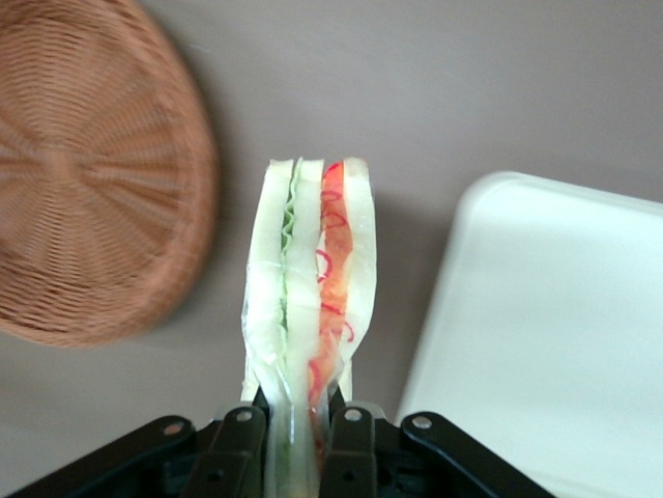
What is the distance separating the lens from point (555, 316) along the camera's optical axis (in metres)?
0.321

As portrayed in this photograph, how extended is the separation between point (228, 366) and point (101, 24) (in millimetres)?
297

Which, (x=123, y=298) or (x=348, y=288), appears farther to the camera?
(x=123, y=298)

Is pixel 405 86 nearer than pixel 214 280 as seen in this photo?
Yes

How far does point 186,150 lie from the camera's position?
0.886 ft

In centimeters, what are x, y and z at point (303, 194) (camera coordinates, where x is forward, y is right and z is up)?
(15.3, -1.2, 2.3)

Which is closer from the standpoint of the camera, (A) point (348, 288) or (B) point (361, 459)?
(B) point (361, 459)

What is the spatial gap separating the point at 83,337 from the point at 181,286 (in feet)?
0.336

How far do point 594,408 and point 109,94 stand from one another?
0.473m

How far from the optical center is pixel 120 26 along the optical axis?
0.256 meters

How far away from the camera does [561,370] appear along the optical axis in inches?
13.03

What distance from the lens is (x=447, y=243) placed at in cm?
32.2

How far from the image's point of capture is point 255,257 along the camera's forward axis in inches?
5.40

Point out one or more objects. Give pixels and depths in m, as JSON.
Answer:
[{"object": "tray", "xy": [548, 332], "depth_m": 0.325}, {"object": "basket", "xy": [83, 176], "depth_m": 0.342}, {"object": "sandwich", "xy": [308, 280], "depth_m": 0.133}]

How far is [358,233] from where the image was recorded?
14.4cm

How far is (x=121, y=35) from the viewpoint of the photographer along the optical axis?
11.39 inches

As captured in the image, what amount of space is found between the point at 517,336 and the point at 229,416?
0.919 feet

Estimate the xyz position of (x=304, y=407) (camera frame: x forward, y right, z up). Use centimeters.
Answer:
(11.9, -0.9, -4.5)
